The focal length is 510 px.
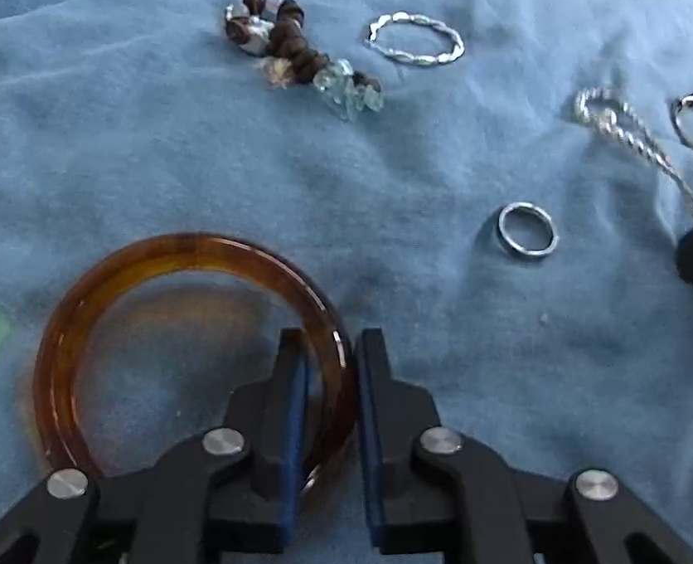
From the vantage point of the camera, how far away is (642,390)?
0.133 meters

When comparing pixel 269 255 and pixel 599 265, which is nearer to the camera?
pixel 269 255

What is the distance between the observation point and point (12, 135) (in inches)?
5.31

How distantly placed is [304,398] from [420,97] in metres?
0.119

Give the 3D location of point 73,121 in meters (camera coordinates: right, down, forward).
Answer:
(-0.089, -0.049, 0.142)

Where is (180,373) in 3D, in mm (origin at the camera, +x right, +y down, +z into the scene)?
(-40, 23, 118)

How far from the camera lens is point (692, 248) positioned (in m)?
0.147

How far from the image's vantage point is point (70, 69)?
0.497ft

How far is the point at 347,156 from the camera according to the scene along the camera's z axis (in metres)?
0.154

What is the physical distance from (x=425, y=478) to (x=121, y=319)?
8.4 centimetres

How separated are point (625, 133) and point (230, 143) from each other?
16.3 cm

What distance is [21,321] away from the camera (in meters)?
0.113

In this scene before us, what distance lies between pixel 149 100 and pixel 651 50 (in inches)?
10.98

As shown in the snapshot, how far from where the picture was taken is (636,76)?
21.9cm

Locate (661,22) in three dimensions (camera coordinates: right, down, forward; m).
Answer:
(0.229, -0.176, 0.279)

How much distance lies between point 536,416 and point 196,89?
0.146 meters

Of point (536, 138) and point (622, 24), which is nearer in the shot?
point (536, 138)

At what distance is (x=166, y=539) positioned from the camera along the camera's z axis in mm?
60

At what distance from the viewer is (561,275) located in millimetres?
148

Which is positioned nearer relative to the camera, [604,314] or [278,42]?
[604,314]

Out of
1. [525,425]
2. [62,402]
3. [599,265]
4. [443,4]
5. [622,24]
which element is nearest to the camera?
[62,402]

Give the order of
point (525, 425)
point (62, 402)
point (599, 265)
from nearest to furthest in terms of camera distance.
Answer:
point (62, 402) < point (525, 425) < point (599, 265)
